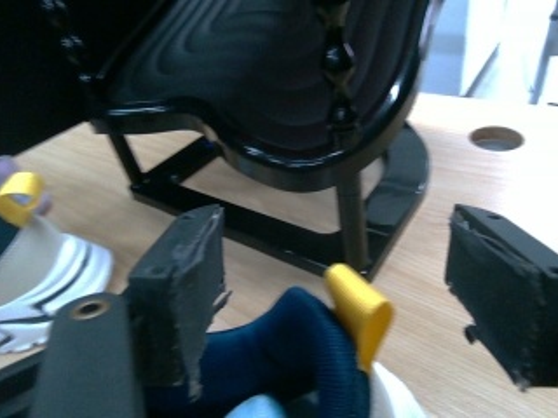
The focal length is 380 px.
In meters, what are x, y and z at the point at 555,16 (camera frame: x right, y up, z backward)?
(0.980, 0.684, -1.274)

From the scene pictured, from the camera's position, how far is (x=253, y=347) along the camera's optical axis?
0.152 meters

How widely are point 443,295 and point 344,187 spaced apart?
101 mm

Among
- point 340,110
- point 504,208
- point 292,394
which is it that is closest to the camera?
point 292,394

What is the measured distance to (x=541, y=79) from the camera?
1.409 m

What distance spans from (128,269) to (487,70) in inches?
84.97

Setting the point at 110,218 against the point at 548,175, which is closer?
the point at 548,175

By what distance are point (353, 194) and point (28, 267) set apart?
8.31 inches

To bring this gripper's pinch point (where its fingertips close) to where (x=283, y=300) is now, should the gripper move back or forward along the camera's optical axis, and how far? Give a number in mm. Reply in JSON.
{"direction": "forward", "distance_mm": 26}

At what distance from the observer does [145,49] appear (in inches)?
13.68

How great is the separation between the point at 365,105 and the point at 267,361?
13.6 centimetres

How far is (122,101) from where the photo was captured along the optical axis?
12.39 inches

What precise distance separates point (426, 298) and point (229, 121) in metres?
0.168

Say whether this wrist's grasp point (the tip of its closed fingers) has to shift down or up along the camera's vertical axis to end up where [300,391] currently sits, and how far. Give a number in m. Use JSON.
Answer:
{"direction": "down", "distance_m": 0.071}

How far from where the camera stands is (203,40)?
316mm

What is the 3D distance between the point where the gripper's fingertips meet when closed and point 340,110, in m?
0.093

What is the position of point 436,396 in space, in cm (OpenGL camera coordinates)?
(8.2, -9.8, -19.2)

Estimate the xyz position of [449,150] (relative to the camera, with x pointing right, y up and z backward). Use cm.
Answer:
(16.6, 5.7, -35.9)

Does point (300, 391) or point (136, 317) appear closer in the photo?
point (136, 317)

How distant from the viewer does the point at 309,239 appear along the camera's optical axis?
0.284 metres

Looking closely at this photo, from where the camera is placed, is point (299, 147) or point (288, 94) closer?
point (299, 147)

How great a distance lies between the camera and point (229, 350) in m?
0.152

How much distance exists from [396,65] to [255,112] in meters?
0.088

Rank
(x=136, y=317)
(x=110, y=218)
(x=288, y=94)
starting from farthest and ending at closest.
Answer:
(x=110, y=218), (x=288, y=94), (x=136, y=317)

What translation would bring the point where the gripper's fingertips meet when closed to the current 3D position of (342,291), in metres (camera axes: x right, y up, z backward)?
(0.004, -0.017, -0.004)

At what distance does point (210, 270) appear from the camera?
8.9 cm

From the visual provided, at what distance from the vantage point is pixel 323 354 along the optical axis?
0.377 feet
